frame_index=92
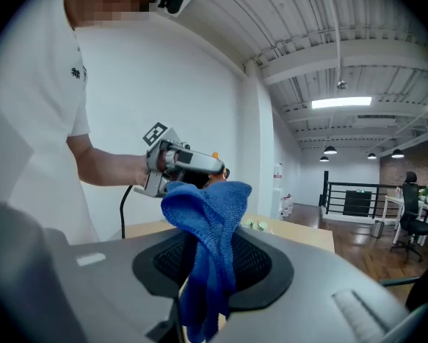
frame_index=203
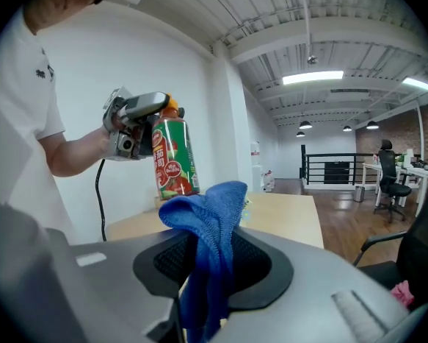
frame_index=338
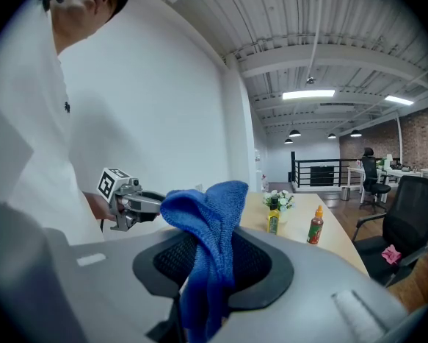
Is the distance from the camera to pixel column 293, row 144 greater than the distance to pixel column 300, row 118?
yes
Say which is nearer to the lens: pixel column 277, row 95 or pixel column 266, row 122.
pixel column 277, row 95
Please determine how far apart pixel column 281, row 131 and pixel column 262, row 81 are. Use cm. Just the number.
370
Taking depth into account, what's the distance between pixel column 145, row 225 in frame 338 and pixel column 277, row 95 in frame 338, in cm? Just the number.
407
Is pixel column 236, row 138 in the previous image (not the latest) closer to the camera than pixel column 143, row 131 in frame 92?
no
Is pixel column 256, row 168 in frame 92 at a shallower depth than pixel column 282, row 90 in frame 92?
yes
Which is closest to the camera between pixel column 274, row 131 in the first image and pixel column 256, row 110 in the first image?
pixel column 256, row 110 in the first image
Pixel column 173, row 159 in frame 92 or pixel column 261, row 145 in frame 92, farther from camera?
pixel column 261, row 145 in frame 92
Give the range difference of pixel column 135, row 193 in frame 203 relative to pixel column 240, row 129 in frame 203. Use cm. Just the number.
-76
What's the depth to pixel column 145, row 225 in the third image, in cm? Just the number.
52
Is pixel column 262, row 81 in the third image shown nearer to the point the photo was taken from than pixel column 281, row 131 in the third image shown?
yes
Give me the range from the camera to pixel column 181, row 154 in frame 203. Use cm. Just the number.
12
